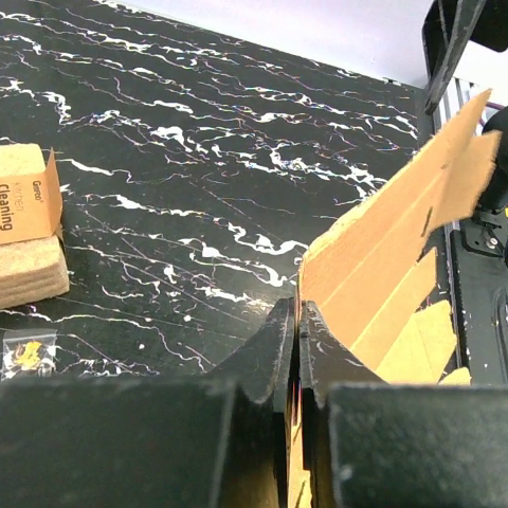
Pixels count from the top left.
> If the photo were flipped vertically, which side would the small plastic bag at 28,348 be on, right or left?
Left
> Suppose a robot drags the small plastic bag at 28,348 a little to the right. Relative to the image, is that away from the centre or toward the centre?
Toward the centre
